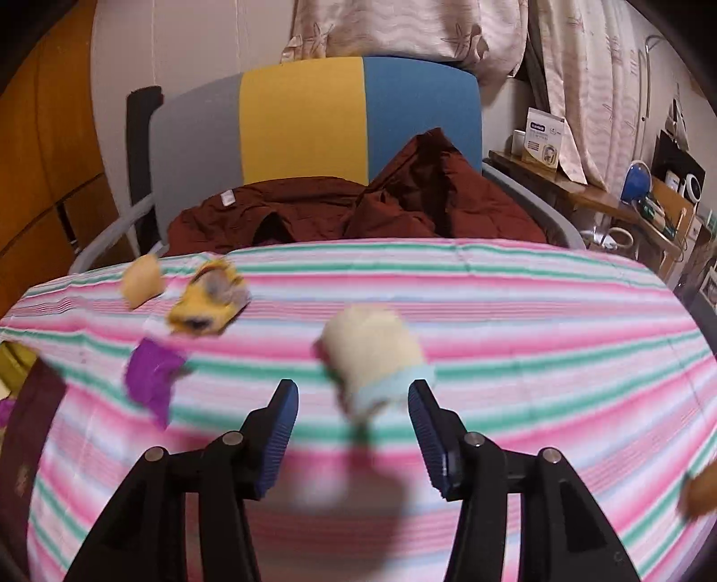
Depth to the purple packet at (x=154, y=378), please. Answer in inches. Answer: 5.8 inches.
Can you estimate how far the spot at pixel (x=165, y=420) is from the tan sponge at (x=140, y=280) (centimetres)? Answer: 17.9 centimetres.
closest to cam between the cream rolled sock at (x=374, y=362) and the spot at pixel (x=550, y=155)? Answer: The cream rolled sock at (x=374, y=362).
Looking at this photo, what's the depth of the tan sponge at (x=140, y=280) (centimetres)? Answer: 24.1 centimetres.
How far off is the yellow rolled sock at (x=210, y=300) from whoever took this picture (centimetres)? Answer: 19.6 centimetres.
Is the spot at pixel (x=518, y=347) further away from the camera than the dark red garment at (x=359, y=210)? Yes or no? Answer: No.
